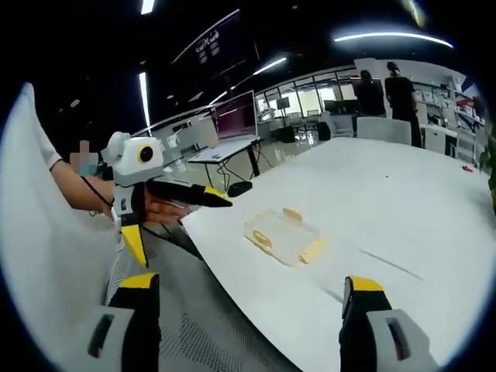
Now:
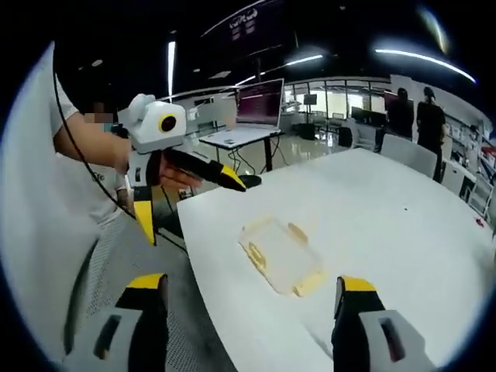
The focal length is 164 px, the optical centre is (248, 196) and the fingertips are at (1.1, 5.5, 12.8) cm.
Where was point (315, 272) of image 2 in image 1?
[315, 240]
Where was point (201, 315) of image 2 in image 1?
[227, 305]
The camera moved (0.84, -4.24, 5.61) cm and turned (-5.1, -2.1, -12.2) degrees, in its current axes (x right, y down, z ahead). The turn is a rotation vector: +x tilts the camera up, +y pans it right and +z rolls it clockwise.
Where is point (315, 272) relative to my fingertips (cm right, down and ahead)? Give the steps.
In image 1: (315, 240)
Lens distortion: too large to triangulate
Estimated depth: about 25.3 cm
Right of the camera: about 11.9 cm
Down from the camera: about 13.6 cm
From the fingertips = (right, down, depth) - fingertips = (11.9, 13.6, 25.3) - (1.1, 5.5, 12.8) = (10.8, 8.1, 12.5) cm
Would closing now pinch that exact spot? no
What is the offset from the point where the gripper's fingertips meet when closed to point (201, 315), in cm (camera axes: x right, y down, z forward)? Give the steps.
In image 1: (227, 305)
Lens distortion: too large to triangulate
Estimated depth: about 21.4 cm
Right of the camera: about -8.0 cm
Down from the camera: about 20.1 cm
From the fingertips = (right, down, depth) - fingertips = (-8.0, 20.1, 21.4) - (1.1, 5.5, 12.8) = (-9.1, 14.6, 8.6) cm
Would closing now pinch that exact spot? no
